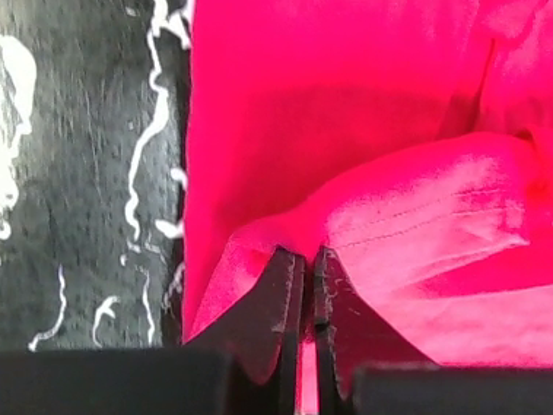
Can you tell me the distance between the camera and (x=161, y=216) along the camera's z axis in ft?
0.722

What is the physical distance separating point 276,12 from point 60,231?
111 millimetres

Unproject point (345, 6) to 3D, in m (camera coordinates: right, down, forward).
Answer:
(0.023, -0.066, 0.184)

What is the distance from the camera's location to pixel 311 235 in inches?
5.75

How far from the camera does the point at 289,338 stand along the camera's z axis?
8.6cm

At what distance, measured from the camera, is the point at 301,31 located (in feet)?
0.614

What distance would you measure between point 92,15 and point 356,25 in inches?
3.32

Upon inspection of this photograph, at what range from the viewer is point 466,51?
0.202 metres

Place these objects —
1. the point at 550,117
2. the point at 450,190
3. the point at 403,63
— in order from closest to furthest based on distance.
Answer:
the point at 450,190 < the point at 403,63 < the point at 550,117

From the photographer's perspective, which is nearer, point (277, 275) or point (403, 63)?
point (277, 275)

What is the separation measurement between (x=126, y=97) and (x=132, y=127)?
0.038 ft

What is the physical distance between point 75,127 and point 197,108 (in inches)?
1.61

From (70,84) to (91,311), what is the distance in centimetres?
9.7

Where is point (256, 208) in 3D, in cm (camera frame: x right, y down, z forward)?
(-0.7, 0.0, 21.7)

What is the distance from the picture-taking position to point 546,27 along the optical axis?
0.204m

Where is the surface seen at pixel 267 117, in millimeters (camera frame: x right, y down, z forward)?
(-3, -32, 202)

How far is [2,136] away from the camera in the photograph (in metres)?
0.190

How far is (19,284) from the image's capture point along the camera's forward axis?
0.222m

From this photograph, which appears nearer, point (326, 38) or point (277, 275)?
point (277, 275)

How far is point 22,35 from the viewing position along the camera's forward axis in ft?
0.574

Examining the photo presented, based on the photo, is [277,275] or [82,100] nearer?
[277,275]

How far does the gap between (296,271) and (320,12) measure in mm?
102

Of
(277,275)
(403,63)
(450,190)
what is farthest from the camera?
(403,63)
